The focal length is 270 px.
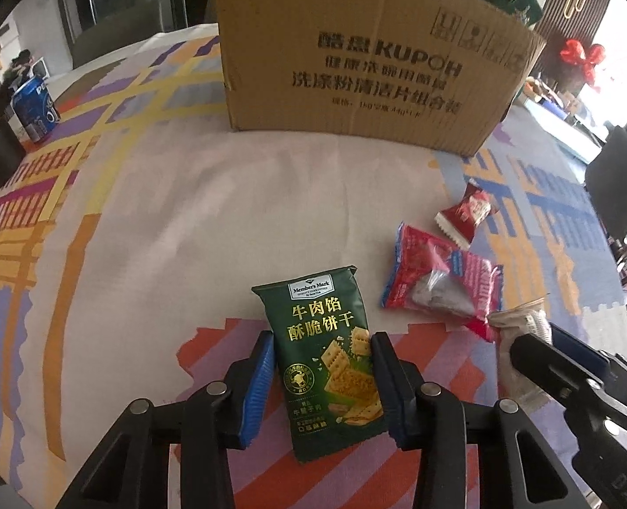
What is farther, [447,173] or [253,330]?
[447,173]

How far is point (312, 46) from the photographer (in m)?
0.14

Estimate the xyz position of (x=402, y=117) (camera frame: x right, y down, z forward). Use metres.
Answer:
(0.071, -0.112, 0.191)

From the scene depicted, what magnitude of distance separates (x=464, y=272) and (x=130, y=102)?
0.41 metres

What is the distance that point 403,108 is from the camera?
181 millimetres

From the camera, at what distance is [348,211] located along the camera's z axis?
0.18 metres

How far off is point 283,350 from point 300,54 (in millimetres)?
181

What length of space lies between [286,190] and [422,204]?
0.327 feet

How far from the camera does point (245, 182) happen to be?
184mm

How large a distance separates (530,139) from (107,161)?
536 millimetres

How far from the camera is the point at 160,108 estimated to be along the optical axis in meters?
0.23

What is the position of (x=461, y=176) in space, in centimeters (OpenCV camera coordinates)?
(13.2, -7.2, 20.9)

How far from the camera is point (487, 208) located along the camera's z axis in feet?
0.56

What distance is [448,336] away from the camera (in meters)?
0.14

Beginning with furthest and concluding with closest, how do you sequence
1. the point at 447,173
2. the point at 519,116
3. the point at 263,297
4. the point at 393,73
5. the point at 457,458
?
the point at 519,116
the point at 447,173
the point at 393,73
the point at 263,297
the point at 457,458

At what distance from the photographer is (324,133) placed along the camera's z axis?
21.4cm

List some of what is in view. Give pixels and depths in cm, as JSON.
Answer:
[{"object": "green cracker packet", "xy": [329, 361], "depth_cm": 11.1}]

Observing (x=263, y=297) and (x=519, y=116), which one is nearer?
(x=263, y=297)
